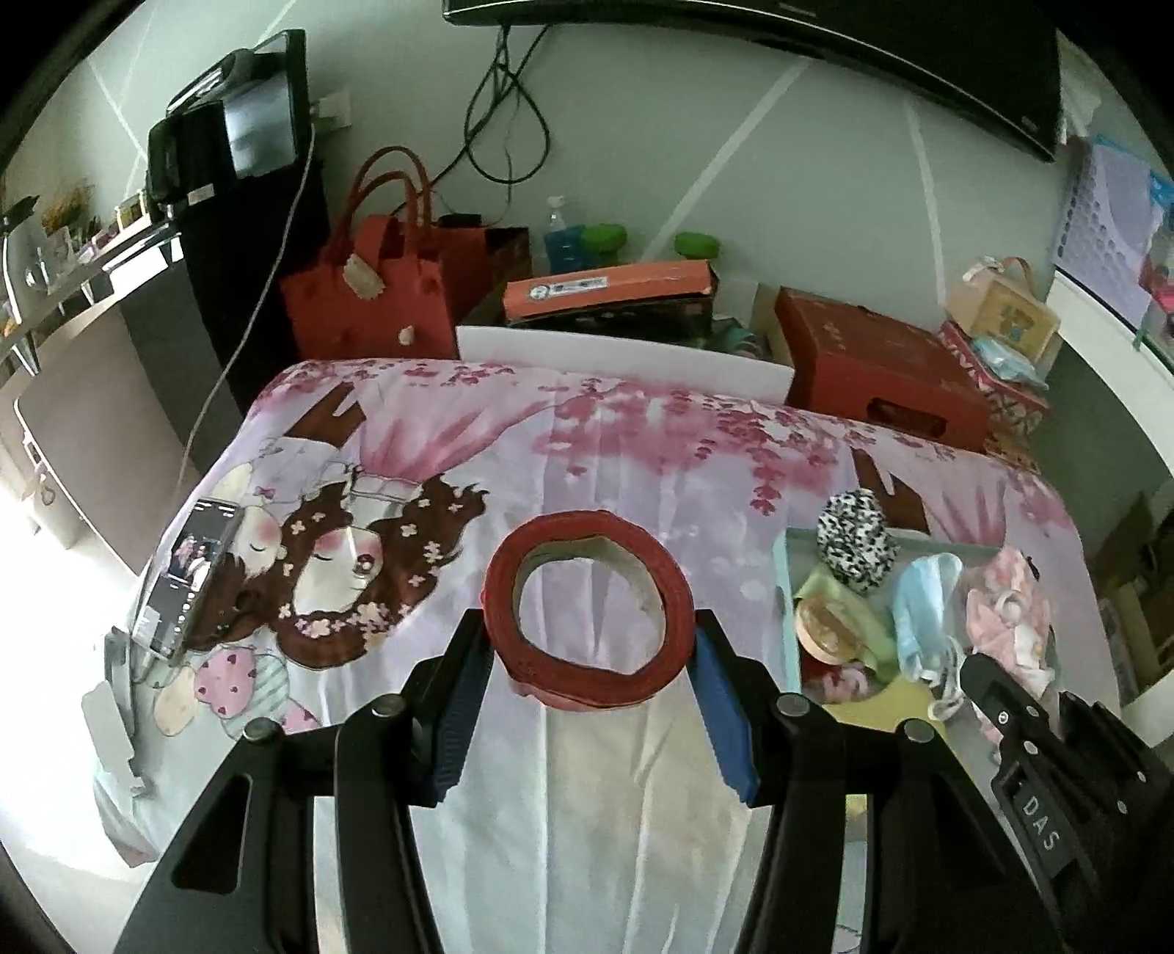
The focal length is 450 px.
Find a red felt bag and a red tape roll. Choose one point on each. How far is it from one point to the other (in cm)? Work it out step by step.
Red felt bag: at (393, 289), depth ≈ 49.7 cm
Red tape roll: at (596, 534), depth ≈ 12.3 cm
Gap across the image ≈ 38.0 cm
Depth gap = 49.7 - 12.3 = 37.4 cm
Distance = √(gap across the image² + depth gap²) = √(38.0² + 37.4²) = 53.3 cm
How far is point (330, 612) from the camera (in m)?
0.285
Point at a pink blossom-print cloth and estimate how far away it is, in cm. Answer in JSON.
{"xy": [580, 833], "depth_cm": 20.1}
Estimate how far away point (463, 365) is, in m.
0.506
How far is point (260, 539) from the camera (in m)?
0.314
